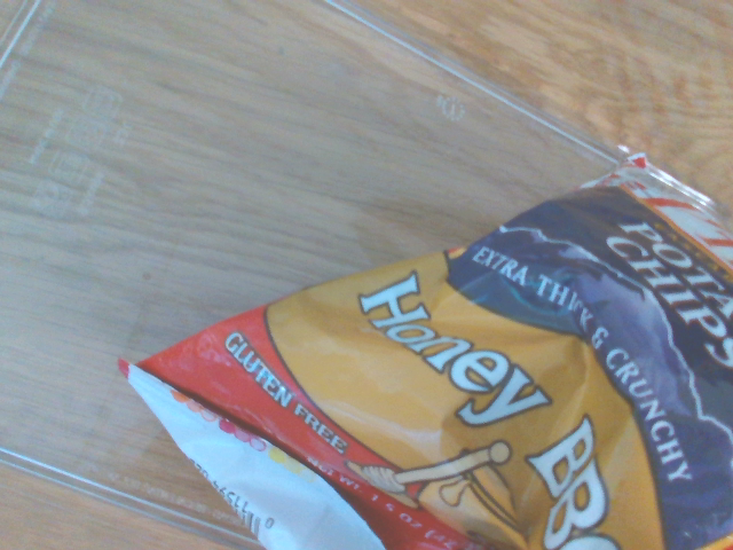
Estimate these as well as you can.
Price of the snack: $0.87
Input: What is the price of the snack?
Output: It's $0.87.
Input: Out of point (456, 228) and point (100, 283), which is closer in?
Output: point (100, 283)
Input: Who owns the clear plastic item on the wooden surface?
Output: The photo can't tell.
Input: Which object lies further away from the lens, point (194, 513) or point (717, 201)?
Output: point (717, 201)
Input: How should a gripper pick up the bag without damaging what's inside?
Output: Grip it gently by a sealed edge or corner so the contents don't get crushed.
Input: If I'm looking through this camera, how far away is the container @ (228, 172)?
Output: 7.6 inches
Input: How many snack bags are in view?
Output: Just one.
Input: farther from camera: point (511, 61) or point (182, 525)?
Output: point (511, 61)
